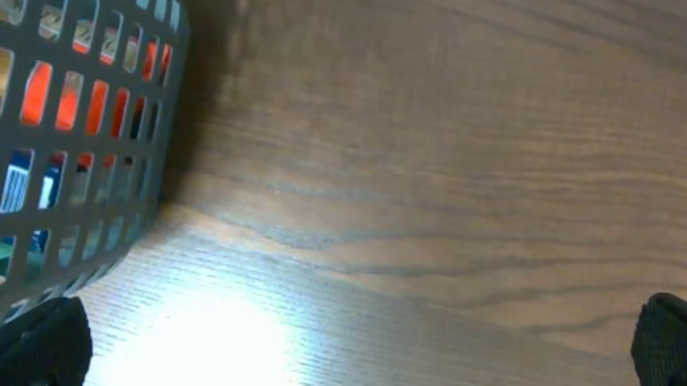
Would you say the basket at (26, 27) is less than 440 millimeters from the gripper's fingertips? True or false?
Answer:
True
